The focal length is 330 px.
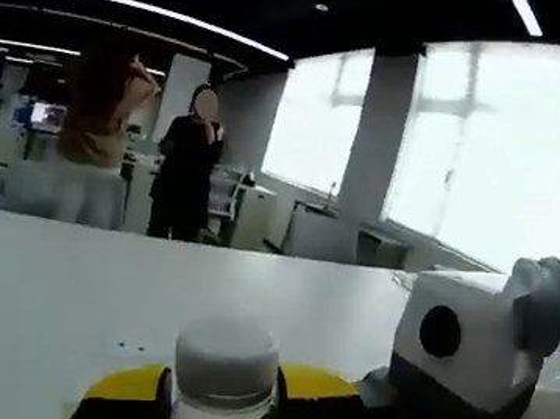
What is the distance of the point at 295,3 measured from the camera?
335.1cm

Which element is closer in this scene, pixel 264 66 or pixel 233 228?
pixel 233 228

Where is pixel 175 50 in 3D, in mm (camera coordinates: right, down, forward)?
(-1801, -2949, 5318)

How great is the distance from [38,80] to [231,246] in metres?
2.795

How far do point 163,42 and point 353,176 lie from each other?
428.5cm

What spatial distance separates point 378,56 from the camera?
3.309 metres

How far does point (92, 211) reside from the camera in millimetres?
984

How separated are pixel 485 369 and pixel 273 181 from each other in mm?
4455

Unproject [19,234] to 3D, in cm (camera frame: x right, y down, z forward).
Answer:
(-66.5, 6.0, 65.3)

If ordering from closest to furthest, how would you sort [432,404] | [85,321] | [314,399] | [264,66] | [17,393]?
[314,399] < [432,404] < [17,393] < [85,321] < [264,66]

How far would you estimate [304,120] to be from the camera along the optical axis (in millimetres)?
4261

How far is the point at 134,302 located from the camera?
1.952 feet

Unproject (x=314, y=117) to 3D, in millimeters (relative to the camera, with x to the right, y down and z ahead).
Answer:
(463, -1172, 4107)

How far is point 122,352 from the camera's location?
43.4 cm

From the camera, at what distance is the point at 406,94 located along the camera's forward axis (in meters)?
2.941

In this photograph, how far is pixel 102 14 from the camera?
4058 mm

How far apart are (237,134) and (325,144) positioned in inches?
91.23

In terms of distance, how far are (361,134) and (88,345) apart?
331.4cm

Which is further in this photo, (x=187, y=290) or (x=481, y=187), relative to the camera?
(x=481, y=187)

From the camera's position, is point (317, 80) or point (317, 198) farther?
point (317, 80)

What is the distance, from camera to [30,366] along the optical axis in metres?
0.310

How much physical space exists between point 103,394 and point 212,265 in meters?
0.895

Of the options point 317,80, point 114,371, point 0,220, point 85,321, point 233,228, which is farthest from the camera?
point 317,80
